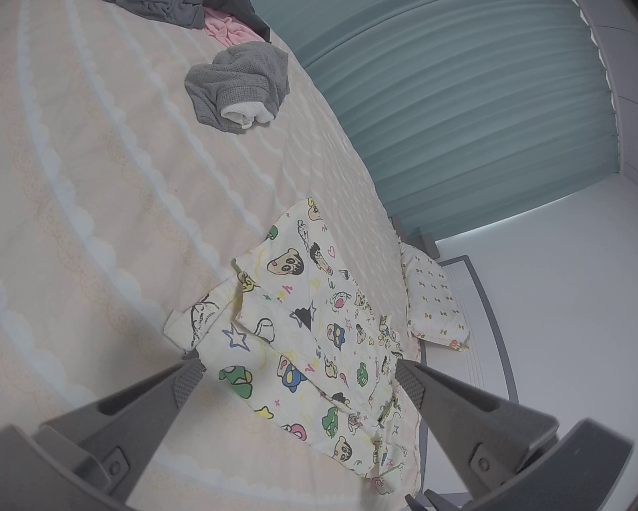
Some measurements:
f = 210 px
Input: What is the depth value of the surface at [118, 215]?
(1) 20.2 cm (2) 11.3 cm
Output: (2) 11.3 cm
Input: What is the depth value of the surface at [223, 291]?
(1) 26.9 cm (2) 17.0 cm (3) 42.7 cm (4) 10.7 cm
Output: (2) 17.0 cm
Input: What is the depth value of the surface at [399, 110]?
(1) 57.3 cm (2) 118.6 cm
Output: (2) 118.6 cm
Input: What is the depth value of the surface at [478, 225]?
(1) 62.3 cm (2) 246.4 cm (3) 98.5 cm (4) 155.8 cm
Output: (4) 155.8 cm
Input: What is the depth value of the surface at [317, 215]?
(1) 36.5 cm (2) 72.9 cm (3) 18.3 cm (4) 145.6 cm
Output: (1) 36.5 cm
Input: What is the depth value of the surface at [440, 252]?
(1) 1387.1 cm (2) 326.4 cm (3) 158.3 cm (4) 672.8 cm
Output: (3) 158.3 cm
